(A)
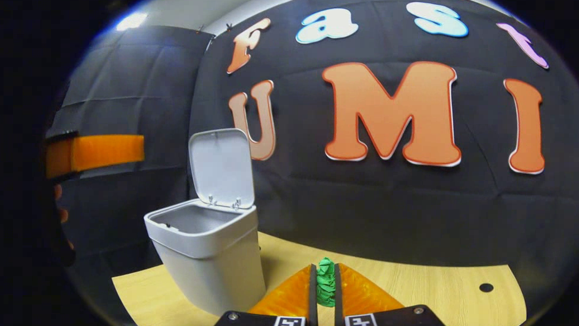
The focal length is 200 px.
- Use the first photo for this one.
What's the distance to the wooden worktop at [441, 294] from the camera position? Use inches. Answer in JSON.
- {"value_in": 9.7}
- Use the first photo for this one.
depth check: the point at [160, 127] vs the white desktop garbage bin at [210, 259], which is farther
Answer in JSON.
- {"value": "point at [160, 127]"}
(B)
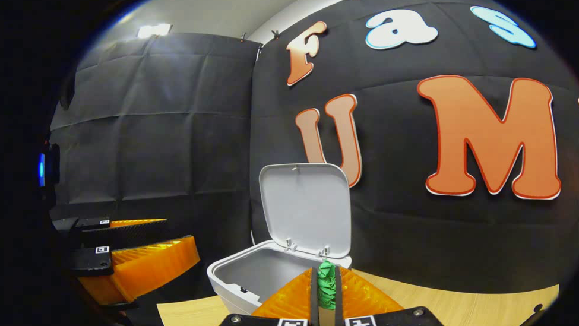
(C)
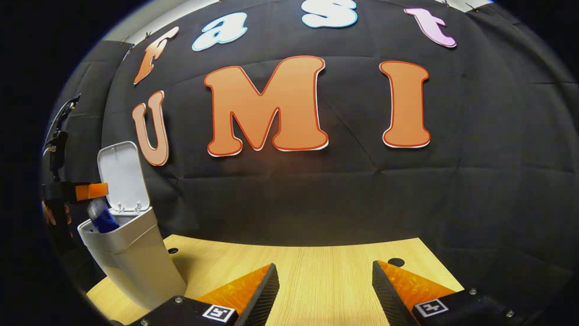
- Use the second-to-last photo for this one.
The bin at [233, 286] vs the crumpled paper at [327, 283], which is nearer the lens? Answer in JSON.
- {"value": "crumpled paper"}
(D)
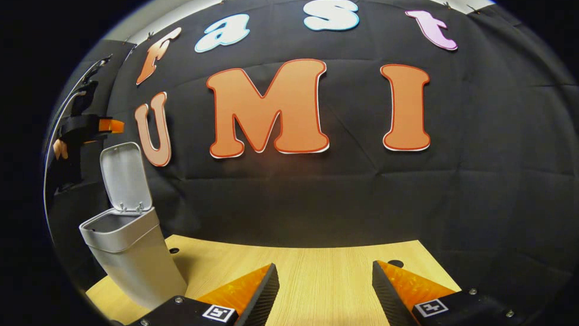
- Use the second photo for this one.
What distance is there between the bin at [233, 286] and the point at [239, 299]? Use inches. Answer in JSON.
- {"value_in": 1.1}
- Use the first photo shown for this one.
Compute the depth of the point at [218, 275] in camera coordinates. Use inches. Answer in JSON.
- {"value_in": 10.5}
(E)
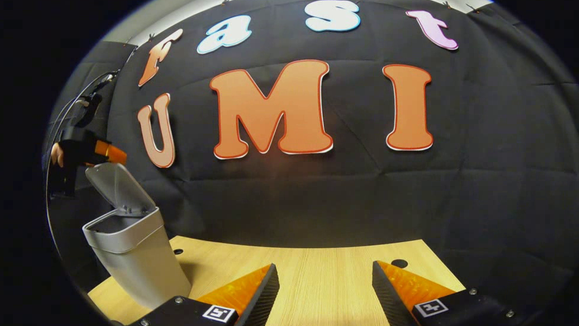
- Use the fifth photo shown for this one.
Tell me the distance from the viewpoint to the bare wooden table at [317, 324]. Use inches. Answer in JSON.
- {"value_in": 10.0}
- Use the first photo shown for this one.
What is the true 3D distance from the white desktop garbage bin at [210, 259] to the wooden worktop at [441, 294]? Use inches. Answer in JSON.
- {"value_in": 21.8}
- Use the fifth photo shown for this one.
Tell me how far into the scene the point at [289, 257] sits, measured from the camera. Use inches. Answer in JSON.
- {"value_in": 21.6}
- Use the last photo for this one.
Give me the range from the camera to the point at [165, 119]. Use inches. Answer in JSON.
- {"value_in": 22.5}
